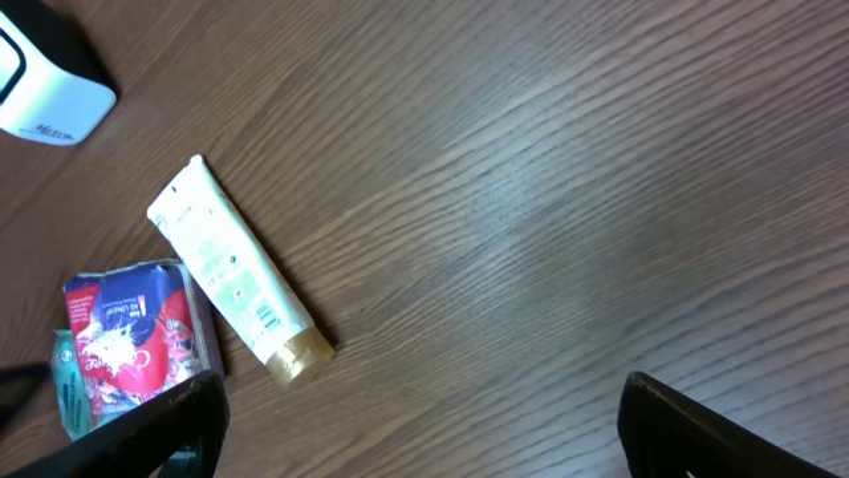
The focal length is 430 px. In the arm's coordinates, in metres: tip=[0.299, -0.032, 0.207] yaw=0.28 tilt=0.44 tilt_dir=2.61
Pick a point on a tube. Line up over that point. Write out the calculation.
Tube: at (193, 213)
Spot straight below the gripper: (517, 253)
Error right in the image ~ -0.271 m
Error up in the image ~ 0.024 m
Image right, in the arm's axes = (cos(yaw), sin(yaw)) = (cos(0.28), sin(0.28)) = (0.961, 0.276)
Image up, in the arm's axes = (-sin(yaw), cos(yaw)) = (-0.276, 0.961)
Move = error right * image right + error up * image up = -0.271 * (0.961, 0.276) + 0.024 * (-0.276, 0.961) = (-0.267, -0.052) m
Goal = tip + move = (0.299, -0.032) + (-0.267, -0.052) = (0.032, -0.084) m
Length of the move = sqrt((-0.267)**2 + (-0.052)**2) = 0.272 m
Lined up to begin with (within 0.02 m)? 0.272 >= 0.02, so no
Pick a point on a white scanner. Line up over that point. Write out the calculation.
White scanner: at (57, 94)
Spot straight below the gripper: (517, 253)
Error right in the image ~ -0.392 m
Error up in the image ~ 0.125 m
Image right, in the arm's axes = (cos(yaw), sin(yaw)) = (cos(0.28), sin(0.28)) = (0.961, 0.276)
Image up, in the arm's axes = (-sin(yaw), cos(yaw)) = (-0.276, 0.961)
Move = error right * image right + error up * image up = -0.392 * (0.961, 0.276) + 0.125 * (-0.276, 0.961) = (-0.411, 0.012) m
Goal = tip + move = (0.299, -0.032) + (-0.411, 0.012) = (-0.112, -0.020) m
Length of the move = sqrt((-0.411)**2 + 0.012**2) = 0.411 m
Lined up to begin with (within 0.02 m)? 0.411 >= 0.02, so no
